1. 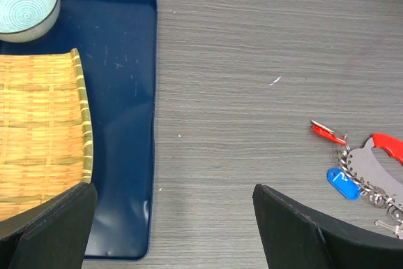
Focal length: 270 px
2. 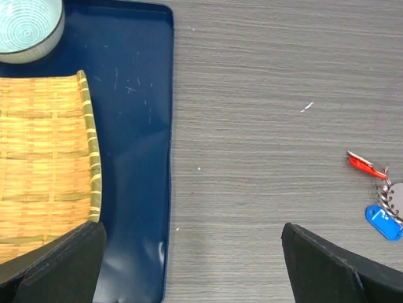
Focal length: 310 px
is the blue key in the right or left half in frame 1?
right
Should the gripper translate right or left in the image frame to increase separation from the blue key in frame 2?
left
